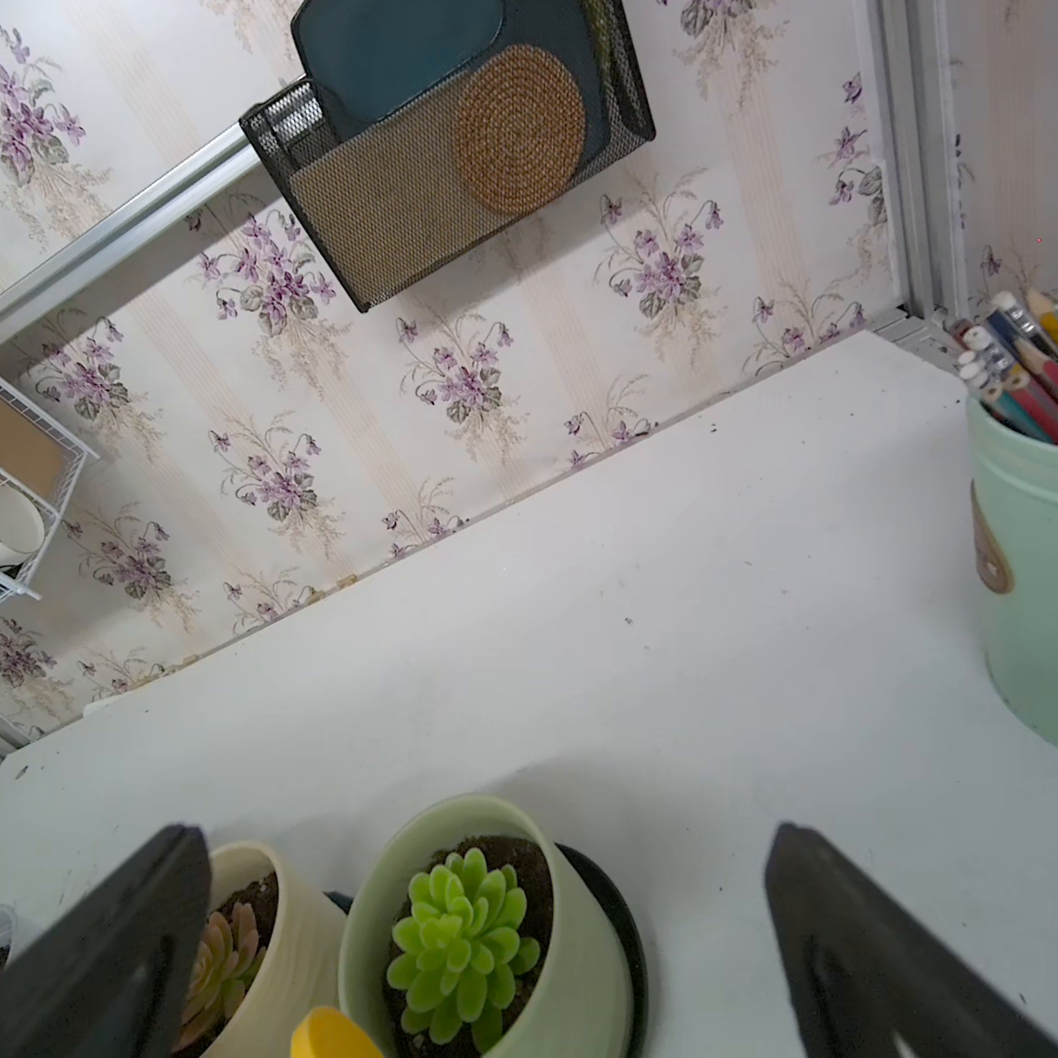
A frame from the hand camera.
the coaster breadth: 0.09 m.
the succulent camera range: 0.24 m.
